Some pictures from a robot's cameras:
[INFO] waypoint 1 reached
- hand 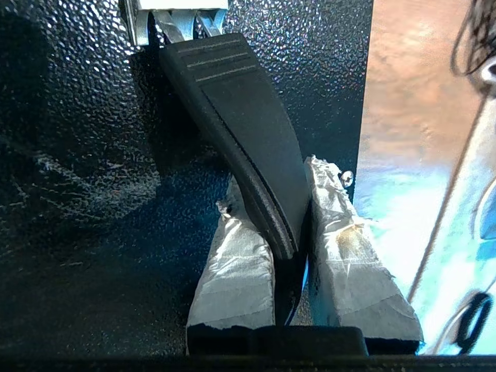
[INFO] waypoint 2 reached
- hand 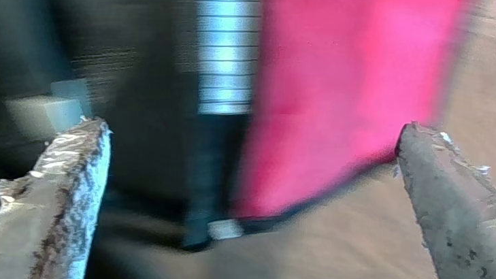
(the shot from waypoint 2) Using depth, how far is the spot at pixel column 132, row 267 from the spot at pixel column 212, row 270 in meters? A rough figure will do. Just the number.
0.10
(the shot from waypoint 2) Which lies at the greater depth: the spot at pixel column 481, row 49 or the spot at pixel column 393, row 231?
spot at pixel column 393, row 231
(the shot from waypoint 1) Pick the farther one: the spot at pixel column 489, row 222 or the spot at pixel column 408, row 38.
spot at pixel column 489, row 222
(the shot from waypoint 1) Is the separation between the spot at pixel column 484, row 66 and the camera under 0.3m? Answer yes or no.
no
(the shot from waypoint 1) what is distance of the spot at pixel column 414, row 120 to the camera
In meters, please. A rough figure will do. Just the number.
0.58
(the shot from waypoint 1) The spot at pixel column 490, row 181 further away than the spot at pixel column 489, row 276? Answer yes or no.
no
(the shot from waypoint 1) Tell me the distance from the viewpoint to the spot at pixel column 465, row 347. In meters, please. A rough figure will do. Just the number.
1.04
